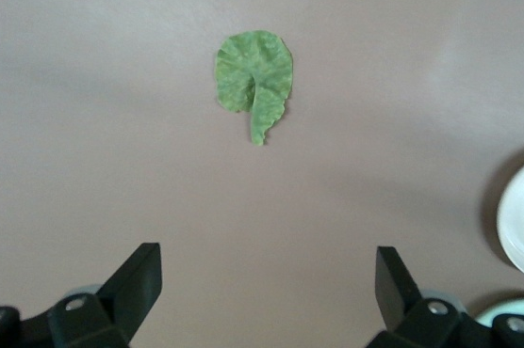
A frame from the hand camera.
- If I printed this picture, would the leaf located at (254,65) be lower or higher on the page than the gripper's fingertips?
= higher
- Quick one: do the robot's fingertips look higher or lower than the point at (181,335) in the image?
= higher
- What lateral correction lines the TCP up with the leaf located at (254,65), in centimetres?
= left 3.9
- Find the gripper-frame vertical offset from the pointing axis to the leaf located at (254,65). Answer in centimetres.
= up 11.4
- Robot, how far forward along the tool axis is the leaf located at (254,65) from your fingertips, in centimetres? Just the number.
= 32.7
